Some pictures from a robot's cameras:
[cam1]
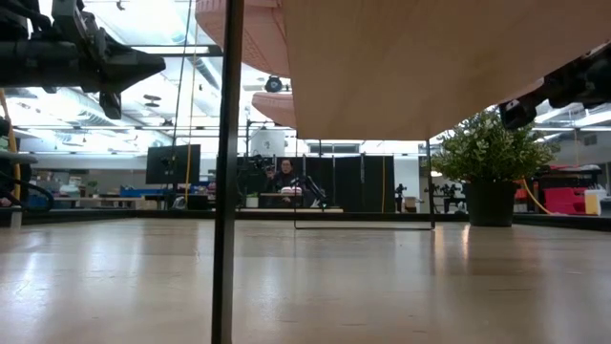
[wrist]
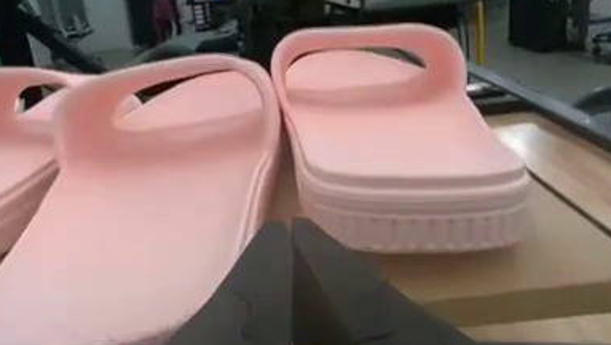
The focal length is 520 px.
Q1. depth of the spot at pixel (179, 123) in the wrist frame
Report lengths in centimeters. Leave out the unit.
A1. 25.5

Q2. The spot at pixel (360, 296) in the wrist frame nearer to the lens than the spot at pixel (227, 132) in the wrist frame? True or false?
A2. true

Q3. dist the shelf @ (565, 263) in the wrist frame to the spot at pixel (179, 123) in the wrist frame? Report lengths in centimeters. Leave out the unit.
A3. 17.3

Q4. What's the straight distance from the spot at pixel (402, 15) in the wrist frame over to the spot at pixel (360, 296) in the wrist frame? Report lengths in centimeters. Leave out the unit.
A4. 100.4

